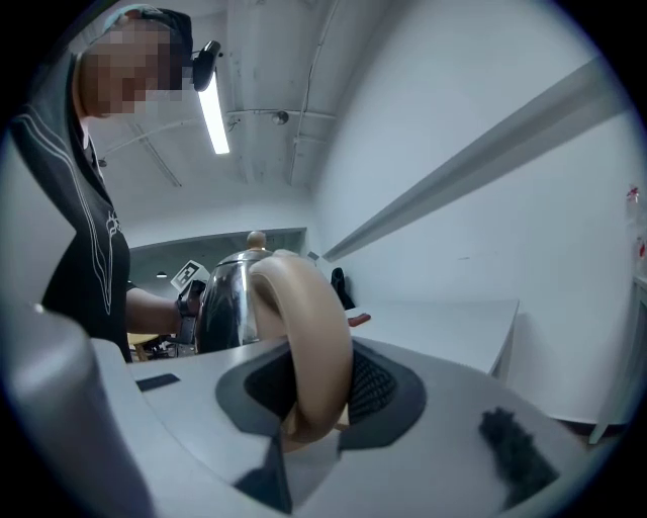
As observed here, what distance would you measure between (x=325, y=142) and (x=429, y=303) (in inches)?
94.55

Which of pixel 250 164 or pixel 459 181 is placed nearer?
pixel 459 181

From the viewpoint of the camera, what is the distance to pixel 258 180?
2794mm

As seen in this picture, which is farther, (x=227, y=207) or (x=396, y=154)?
(x=227, y=207)

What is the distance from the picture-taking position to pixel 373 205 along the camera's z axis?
1.219 metres

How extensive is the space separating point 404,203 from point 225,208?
2.922m

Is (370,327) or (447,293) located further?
(447,293)

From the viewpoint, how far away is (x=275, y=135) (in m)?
1.929

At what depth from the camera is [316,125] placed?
1.729m

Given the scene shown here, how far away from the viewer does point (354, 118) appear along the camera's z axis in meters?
1.221

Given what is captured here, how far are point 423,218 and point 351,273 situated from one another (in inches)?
51.74

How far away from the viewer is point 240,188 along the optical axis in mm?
2658

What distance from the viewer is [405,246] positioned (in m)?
1.123

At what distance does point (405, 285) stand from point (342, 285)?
1058 mm

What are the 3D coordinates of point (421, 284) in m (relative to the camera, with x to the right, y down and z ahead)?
(0.710, 0.199, 1.008)

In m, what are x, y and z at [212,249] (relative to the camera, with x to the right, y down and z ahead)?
(-3.984, -0.300, 4.743)

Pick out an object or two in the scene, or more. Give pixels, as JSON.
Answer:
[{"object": "tan handle", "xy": [308, 324]}]

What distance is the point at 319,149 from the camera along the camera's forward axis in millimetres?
2164
